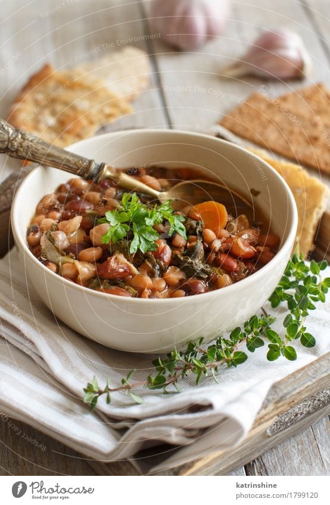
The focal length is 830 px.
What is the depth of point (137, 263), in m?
0.426
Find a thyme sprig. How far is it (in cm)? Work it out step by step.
Pixel: (226, 347)
Endpoints: (92, 408), (328, 288)
Size in pixels = √((328 − 92)² + (408 − 288)²) = 265 px
Actual size ≈ 13.4 cm
Depth = focal length × actual size ÷ size in pixels = 830 × 13.4 ÷ 265 = 42.0 cm
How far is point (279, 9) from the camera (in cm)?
85.3
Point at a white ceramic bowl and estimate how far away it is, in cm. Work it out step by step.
Pixel: (164, 312)
Endpoints: (42, 298), (288, 188)
Size in pixels = √((288 − 42)² + (298 − 188)²) = 269 px
Actual size ≈ 13.6 cm
Depth = focal length × actual size ÷ size in pixels = 830 × 13.6 ÷ 269 = 42.0 cm
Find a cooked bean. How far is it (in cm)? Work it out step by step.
Pixel: (116, 267)
Endpoints: (97, 269), (134, 267)
Size in pixels = √((134 − 97)² + (269 − 267)²) = 37 px
Actual size ≈ 1.9 cm
Depth = focal length × actual size ÷ size in pixels = 830 × 1.9 ÷ 37 = 42.6 cm
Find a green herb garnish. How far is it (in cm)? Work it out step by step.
Pixel: (140, 223)
Endpoints: (99, 222), (184, 220)
Size in pixels = √((184 − 99)² + (222 − 220)²) = 85 px
Actual size ≈ 4.4 cm
Depth = focal length × actual size ÷ size in pixels = 830 × 4.4 ÷ 85 = 43.0 cm
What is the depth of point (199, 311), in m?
0.395
